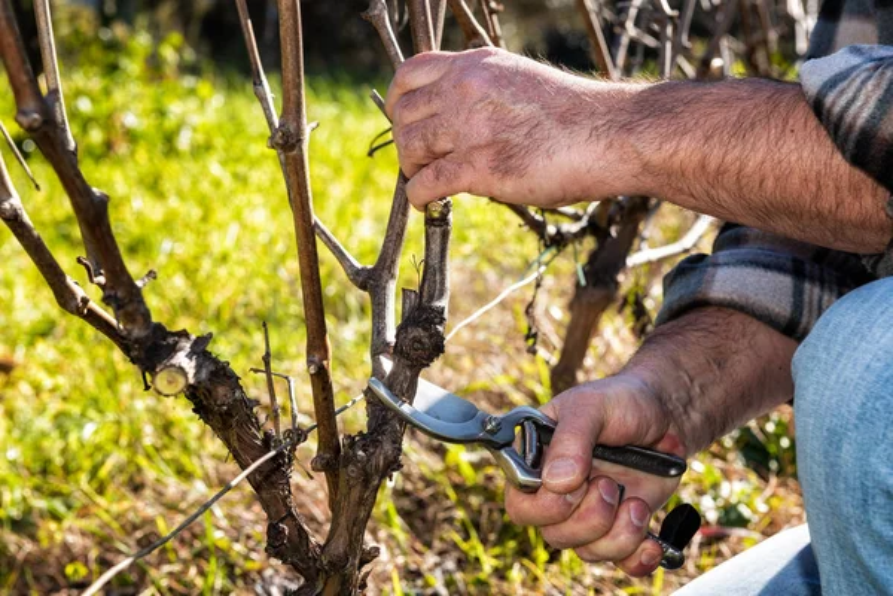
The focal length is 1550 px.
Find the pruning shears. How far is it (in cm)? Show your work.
Pixel: (530, 446)
Endpoints: (369, 380), (700, 517)
Size in pixels = √((700 − 369)² + (517 − 380)²) = 358 px
True size ≈ 20.5 cm
Distance = focal length × true size / size in pixels = 1550 × 20.5 / 358 = 88.8 cm
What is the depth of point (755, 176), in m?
0.854
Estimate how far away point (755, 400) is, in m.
1.051
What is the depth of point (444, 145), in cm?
87.5
